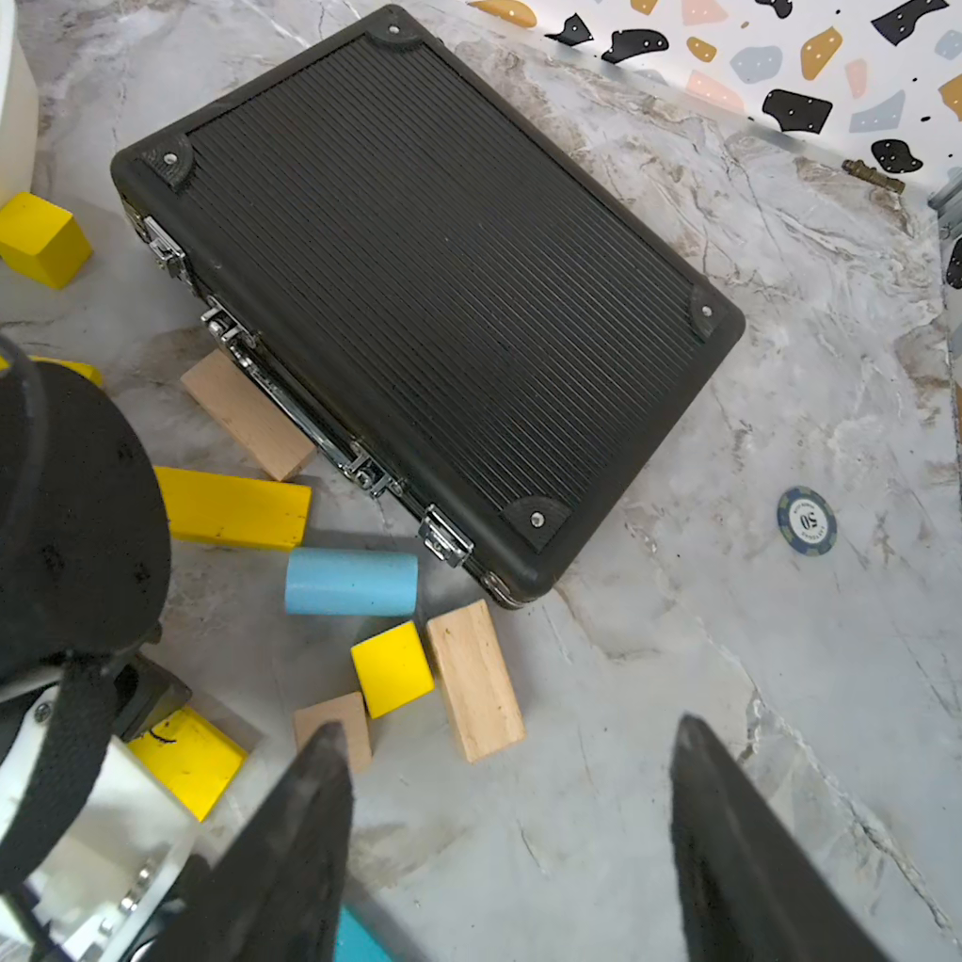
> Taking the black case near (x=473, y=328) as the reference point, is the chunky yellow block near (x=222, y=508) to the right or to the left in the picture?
left
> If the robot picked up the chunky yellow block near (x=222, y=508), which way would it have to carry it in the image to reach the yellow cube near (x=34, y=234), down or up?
up
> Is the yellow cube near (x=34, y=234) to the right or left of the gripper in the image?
left
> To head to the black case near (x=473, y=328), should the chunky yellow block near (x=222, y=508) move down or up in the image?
up
